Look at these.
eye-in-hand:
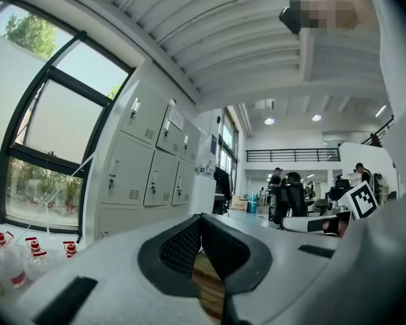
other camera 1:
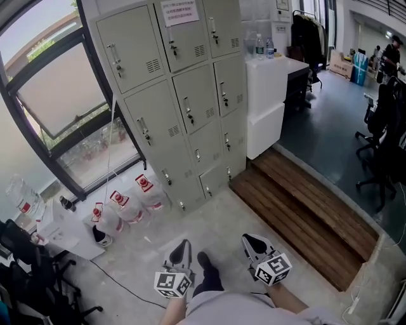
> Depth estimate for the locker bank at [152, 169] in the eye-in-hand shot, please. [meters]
About 0.77 metres
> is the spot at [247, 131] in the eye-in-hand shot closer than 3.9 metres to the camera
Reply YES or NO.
NO
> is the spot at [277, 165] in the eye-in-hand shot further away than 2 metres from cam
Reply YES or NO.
YES
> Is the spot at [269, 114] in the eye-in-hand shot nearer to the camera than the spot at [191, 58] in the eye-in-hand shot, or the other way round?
The spot at [191, 58] in the eye-in-hand shot
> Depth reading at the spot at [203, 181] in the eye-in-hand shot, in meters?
About 1.32 metres
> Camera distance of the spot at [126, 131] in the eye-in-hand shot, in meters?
About 0.60 metres
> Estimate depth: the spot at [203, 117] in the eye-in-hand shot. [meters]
About 2.33 metres
